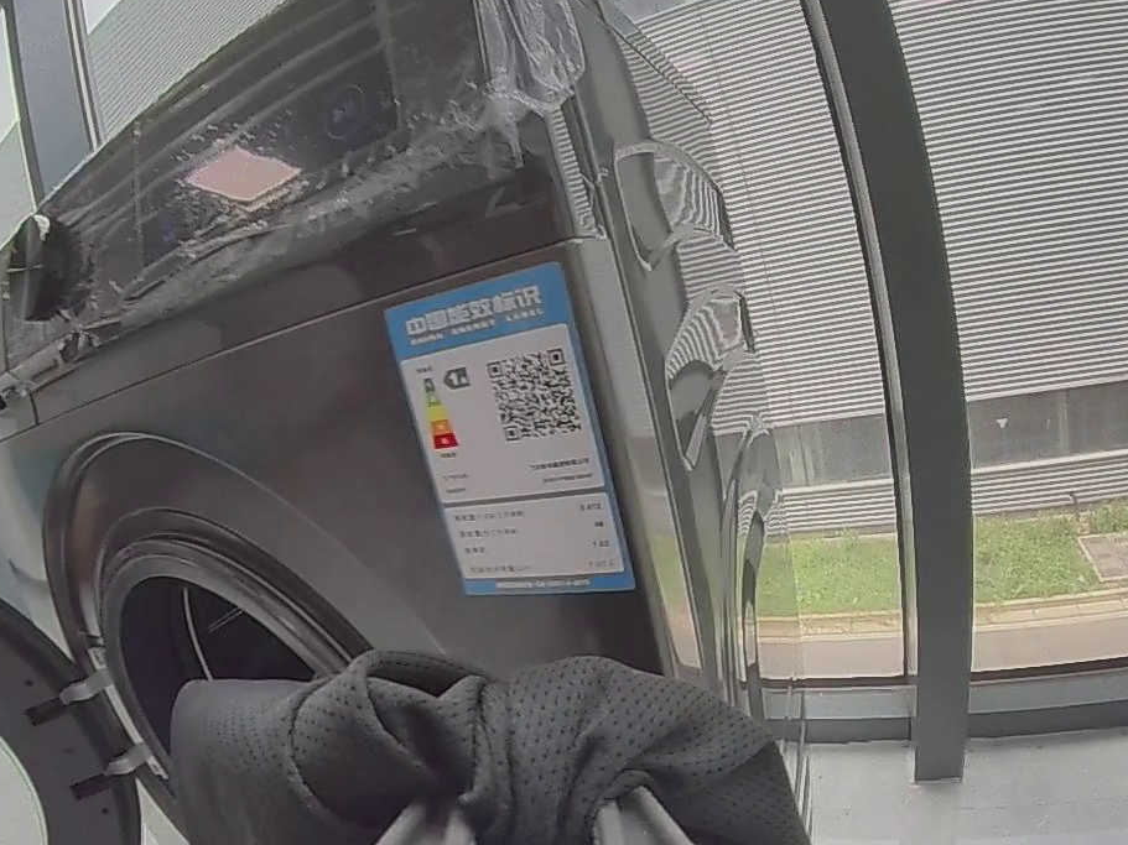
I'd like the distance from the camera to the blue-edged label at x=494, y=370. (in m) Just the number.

0.206

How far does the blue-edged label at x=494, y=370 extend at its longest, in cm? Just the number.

10.7

